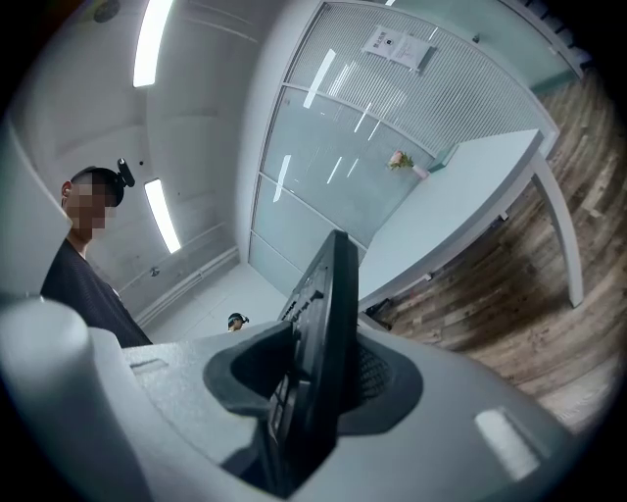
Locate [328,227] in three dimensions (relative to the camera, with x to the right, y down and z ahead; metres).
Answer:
(0.169, -0.253, 1.736)

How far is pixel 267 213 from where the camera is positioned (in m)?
2.14

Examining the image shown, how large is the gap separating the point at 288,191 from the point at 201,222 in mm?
2281

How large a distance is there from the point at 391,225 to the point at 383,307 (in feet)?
4.00

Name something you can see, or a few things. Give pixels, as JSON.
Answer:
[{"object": "keyboard", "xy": [318, 342]}]

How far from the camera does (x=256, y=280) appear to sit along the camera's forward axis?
3267 mm

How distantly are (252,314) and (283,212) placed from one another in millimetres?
2219

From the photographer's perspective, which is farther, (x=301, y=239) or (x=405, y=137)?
(x=301, y=239)

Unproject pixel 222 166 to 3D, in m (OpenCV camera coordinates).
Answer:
(-1.565, -1.424, 2.110)

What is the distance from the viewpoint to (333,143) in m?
1.21

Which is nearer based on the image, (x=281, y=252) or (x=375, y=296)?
(x=375, y=296)

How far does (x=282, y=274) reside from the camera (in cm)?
278.2

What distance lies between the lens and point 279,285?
10.140 ft

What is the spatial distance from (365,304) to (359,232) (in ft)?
3.54

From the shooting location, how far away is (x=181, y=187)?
195.8cm

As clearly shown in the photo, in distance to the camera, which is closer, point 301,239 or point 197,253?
point 301,239

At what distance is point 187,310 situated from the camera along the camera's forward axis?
8.035ft

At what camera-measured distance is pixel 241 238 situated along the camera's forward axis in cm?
294.3
